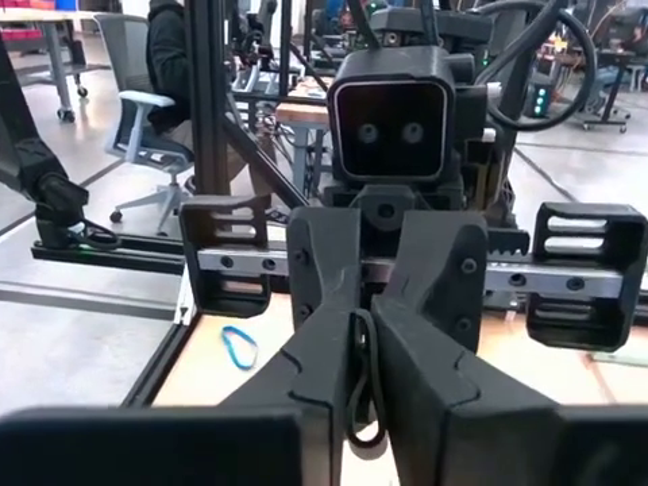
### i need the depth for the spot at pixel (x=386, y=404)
94 mm.

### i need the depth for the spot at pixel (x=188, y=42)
492 mm.

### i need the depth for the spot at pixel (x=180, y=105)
1928 mm.

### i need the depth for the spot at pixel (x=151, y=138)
2059 mm.

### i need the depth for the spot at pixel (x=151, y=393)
447 mm.

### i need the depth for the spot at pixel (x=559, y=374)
508 mm.

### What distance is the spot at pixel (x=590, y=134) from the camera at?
4893 mm.

